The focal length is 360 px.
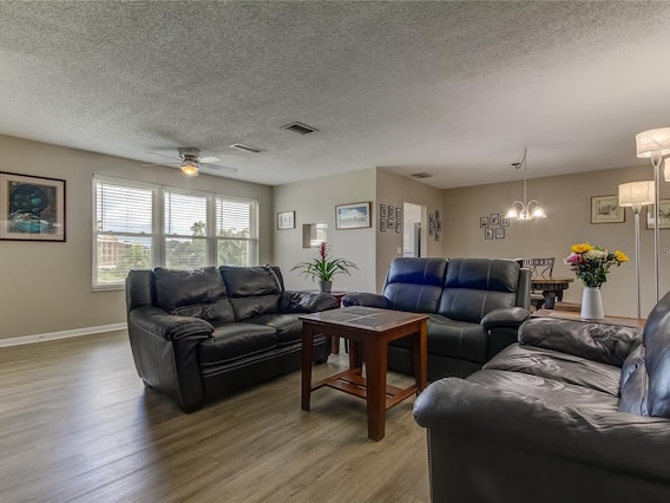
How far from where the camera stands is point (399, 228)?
6332mm

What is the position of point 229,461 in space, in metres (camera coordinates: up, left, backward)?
(-1.13, 0.57, -1.93)

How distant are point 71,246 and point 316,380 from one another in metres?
3.90

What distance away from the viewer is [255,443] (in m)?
2.10

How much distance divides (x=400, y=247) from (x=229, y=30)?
15.7ft

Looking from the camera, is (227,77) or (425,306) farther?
(425,306)

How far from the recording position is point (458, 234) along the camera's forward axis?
774 centimetres

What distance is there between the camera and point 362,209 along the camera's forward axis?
5924mm

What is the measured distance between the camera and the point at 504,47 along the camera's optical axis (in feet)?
7.84

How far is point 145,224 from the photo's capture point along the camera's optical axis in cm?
550

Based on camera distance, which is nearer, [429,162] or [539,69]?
[539,69]

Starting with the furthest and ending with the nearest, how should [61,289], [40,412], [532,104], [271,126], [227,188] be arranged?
[227,188] → [61,289] → [271,126] → [532,104] → [40,412]

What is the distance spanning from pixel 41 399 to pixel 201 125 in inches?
111

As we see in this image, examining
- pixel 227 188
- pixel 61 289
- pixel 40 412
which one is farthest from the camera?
pixel 227 188

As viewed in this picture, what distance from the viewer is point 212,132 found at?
13.3 ft

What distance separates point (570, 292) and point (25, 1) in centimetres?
768

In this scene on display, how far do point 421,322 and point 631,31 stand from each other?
7.33ft

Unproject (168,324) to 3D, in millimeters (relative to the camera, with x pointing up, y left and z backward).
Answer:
(-510, 1177, -2510)

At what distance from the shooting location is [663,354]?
1.11 metres

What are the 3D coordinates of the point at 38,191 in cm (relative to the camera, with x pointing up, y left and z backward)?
(74, 370, -441)

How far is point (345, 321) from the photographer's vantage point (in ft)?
8.14

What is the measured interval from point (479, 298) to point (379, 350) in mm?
1575
